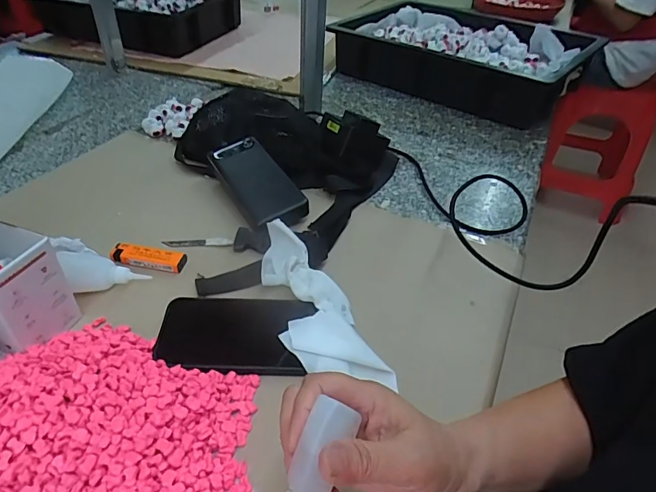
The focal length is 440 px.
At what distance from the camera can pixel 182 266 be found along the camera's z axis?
0.469 meters

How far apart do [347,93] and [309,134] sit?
1.068 ft

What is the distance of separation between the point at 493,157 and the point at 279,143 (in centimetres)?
33.6

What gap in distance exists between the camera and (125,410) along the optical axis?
30.3 cm

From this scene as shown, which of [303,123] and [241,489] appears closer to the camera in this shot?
[241,489]

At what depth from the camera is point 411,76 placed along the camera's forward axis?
0.832 metres

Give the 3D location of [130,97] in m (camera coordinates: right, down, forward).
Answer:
(-0.376, -0.282, 0.813)

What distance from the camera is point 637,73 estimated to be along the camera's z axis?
5.285 ft

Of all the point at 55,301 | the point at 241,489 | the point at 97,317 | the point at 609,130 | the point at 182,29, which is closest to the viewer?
the point at 241,489

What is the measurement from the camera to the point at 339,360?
14.88 inches

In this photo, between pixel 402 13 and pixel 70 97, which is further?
pixel 402 13

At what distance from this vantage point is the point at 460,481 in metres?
0.263

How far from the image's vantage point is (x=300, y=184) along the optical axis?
600mm

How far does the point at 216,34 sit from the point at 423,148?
661 millimetres

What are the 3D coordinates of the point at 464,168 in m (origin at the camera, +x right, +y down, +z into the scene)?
(0.200, -0.115, 0.667)

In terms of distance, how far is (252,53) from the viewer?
1.122m

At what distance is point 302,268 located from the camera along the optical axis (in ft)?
1.476

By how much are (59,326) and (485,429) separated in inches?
14.20

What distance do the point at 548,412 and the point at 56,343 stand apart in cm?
38.4

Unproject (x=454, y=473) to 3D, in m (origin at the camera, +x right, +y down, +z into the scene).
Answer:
(0.071, 0.129, 0.256)

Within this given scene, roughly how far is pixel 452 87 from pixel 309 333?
1.920 ft

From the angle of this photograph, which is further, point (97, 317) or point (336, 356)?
point (97, 317)

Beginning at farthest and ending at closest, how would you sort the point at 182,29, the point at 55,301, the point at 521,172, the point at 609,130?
the point at 609,130, the point at 182,29, the point at 521,172, the point at 55,301
